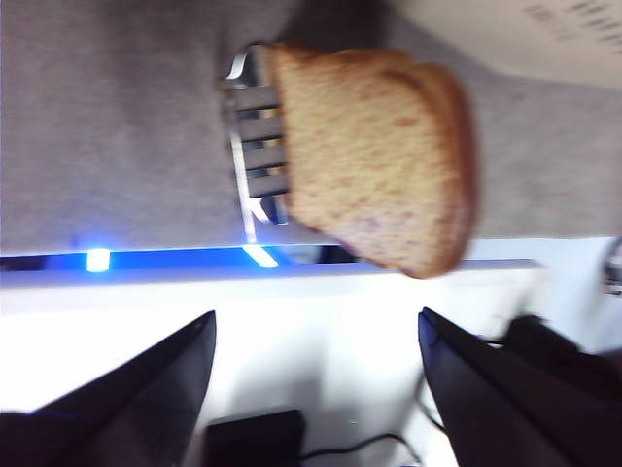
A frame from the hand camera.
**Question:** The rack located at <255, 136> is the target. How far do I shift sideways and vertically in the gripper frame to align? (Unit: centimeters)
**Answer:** It's 4.0 centimeters left and 3.1 centimeters up.

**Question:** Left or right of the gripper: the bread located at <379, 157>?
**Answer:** Right!

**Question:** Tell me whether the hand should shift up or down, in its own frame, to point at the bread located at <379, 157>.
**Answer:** Go up.

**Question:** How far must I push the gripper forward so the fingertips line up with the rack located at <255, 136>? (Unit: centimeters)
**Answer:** Close to 17.1 centimeters.

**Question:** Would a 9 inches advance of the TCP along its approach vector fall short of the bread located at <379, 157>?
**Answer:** Nope.

